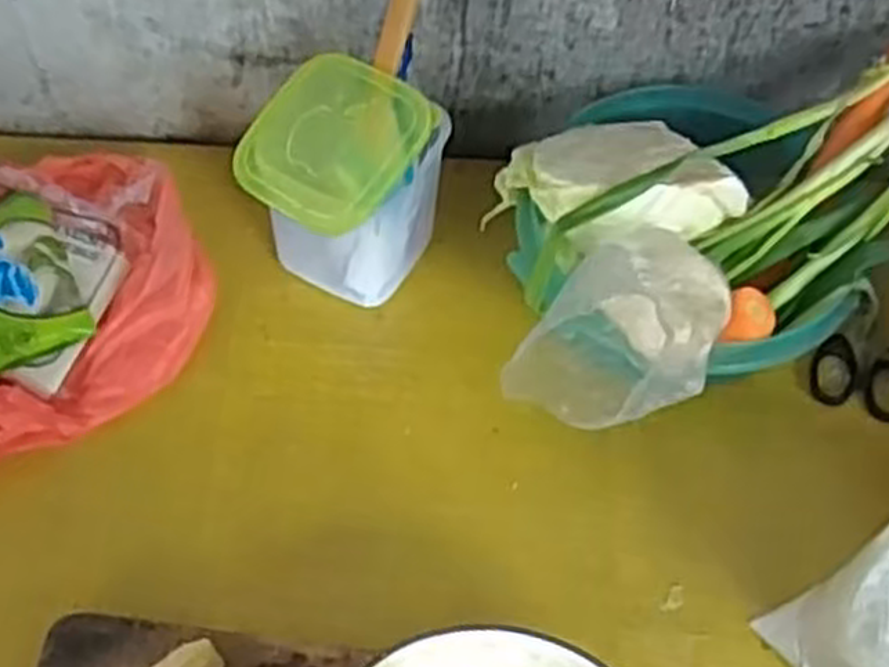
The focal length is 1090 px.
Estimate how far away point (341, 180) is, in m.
0.591
